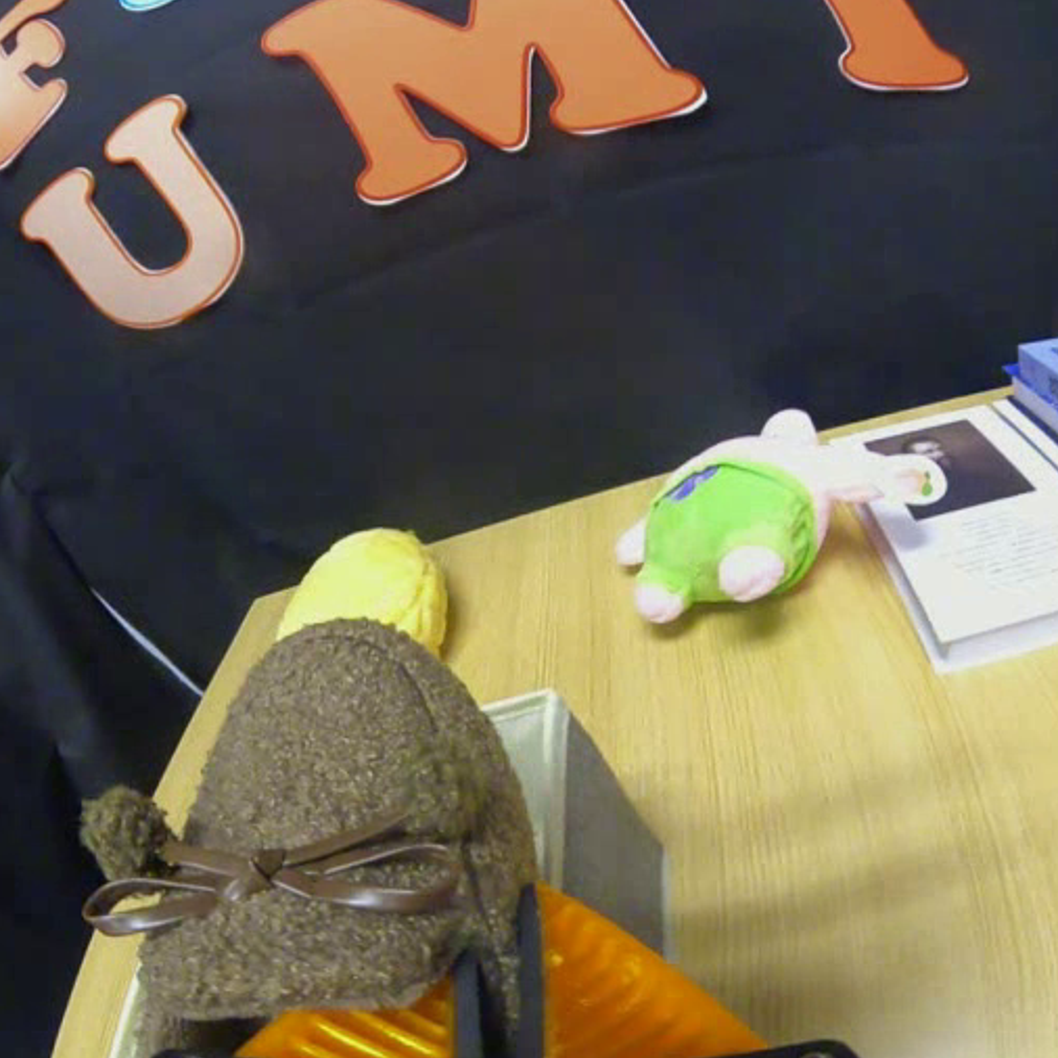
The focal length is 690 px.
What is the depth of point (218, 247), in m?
0.62
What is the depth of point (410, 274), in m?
0.63
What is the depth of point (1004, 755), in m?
0.31
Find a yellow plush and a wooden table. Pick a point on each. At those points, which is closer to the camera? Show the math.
Yellow plush: at (377, 582), depth ~ 55.6 cm
Wooden table: at (1027, 870), depth ~ 25.0 cm
Compare the depths: 25.0 < 55.6
Answer: wooden table
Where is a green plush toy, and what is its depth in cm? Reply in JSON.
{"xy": [755, 523], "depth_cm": 40.1}
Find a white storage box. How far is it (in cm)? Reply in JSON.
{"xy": [588, 801], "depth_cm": 25.7}
